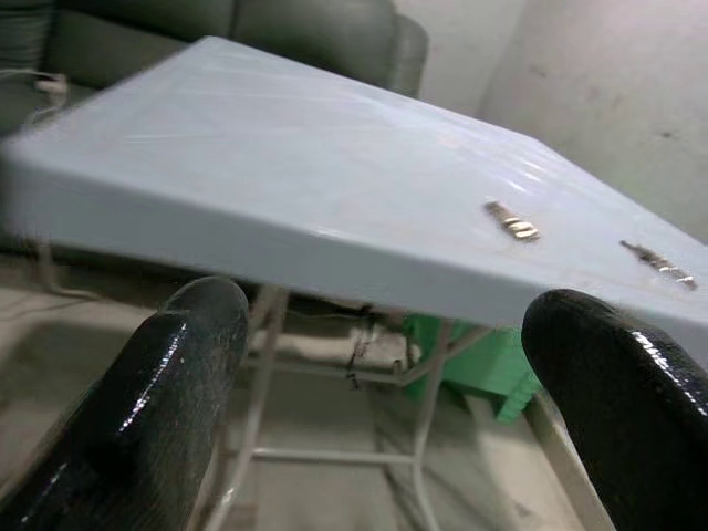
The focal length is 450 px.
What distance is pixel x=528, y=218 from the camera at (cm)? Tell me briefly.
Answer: Pixel x=528, y=218 is at a depth of 43.7 cm.
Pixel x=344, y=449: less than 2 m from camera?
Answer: Yes.
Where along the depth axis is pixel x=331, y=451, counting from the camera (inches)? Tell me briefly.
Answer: Pixel x=331, y=451 is at a depth of 34.9 in.
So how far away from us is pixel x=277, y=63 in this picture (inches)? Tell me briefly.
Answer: Pixel x=277, y=63 lies at roughly 28.4 in from the camera.
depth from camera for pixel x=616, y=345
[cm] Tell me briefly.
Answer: From where the picture was taken, pixel x=616, y=345 is about 7.3 cm away.
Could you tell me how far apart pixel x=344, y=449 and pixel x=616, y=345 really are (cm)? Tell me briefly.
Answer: Between pixel x=344, y=449 and pixel x=616, y=345, the distance is 99.0 cm.
